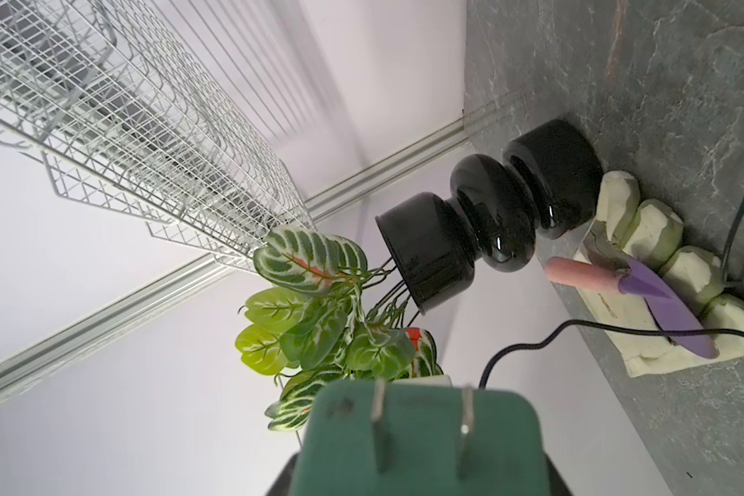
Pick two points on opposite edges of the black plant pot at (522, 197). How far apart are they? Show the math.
Real size ≈ 9.9 cm
Edges: (469, 155), (523, 266)
Size in the image = √((523 - 469)² + (266 - 155)²) = 123 px
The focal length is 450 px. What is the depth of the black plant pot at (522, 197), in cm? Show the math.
Depth = focal length × real size / size in the image = 450 × 9.9 / 123 = 36.2 cm
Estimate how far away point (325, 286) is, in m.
0.348
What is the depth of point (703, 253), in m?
0.275
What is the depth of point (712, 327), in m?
0.289
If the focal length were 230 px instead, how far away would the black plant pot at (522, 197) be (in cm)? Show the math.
Depth = focal length × real size / size in the image = 230 × 9.9 / 123 = 18.5 cm
